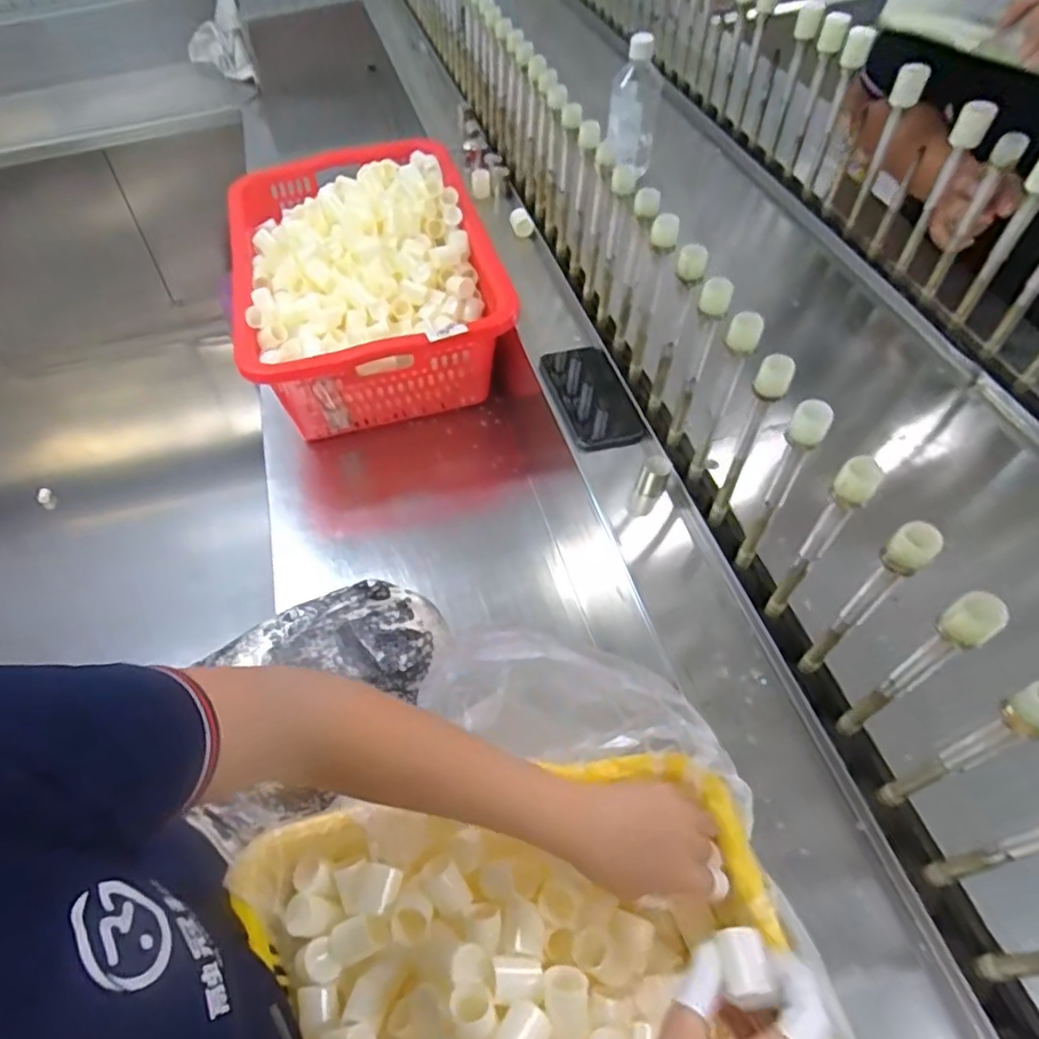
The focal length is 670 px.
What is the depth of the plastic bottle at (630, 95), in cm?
95.2
